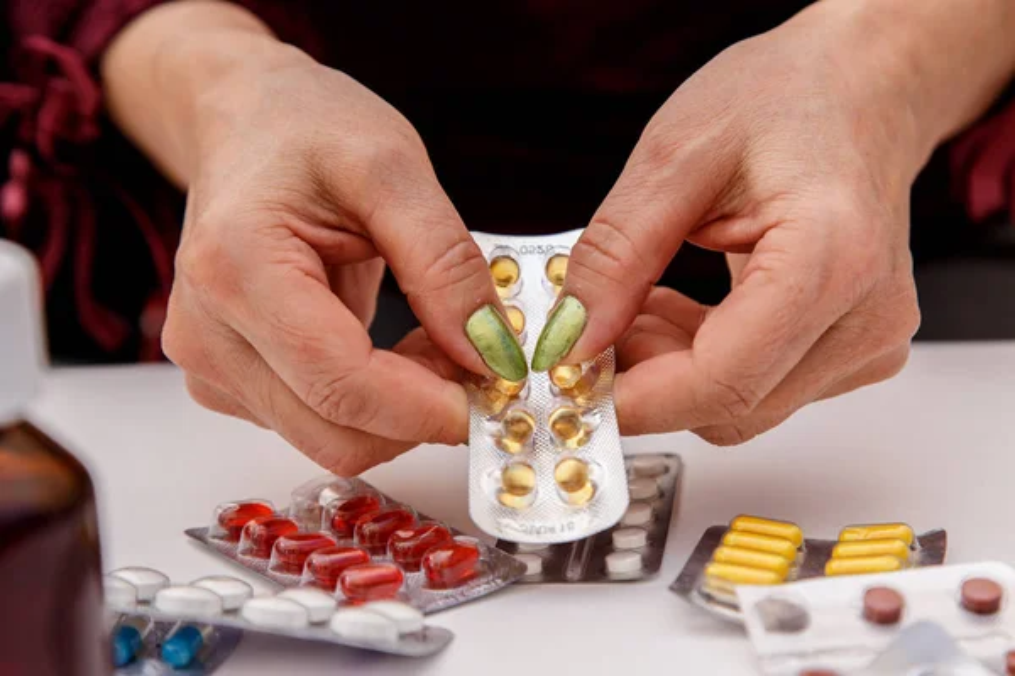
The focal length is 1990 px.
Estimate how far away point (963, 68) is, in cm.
57.5
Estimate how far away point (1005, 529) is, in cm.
49.8
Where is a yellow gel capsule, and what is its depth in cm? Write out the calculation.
Location: (863, 565)
Opposite edges: (826, 568), (902, 563)
Apparent size = sqrt((902 - 826)^2 + (568 - 563)^2) = 76 px
True size: about 1.7 cm
Depth = focal length * true size / apparent size = 1990 * 1.7 / 76 = 44.5 cm
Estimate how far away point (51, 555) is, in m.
0.348
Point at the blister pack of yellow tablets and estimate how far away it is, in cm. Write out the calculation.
Location: (542, 416)
Opposite edges: (528, 237), (555, 541)
Apparent size = sqrt((555 - 528)^2 + (541 - 237)^2) = 305 px
True size: about 7.5 cm
Depth = focal length * true size / apparent size = 1990 * 7.5 / 305 = 48.9 cm
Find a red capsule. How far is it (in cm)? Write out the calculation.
Location: (332, 565)
Opposite edges: (303, 577), (364, 551)
Apparent size = sqrt((364 - 303)^2 + (577 - 551)^2) = 66 px
True size: about 1.5 cm
Depth = focal length * true size / apparent size = 1990 * 1.5 / 66 = 45.2 cm
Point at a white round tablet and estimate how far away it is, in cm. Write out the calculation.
Location: (188, 600)
Opposite edges: (156, 599), (220, 604)
Apparent size = sqrt((220 - 156)^2 + (604 - 599)^2) = 64 px
True size: about 1.4 cm
Depth = focal length * true size / apparent size = 1990 * 1.4 / 64 = 43.5 cm
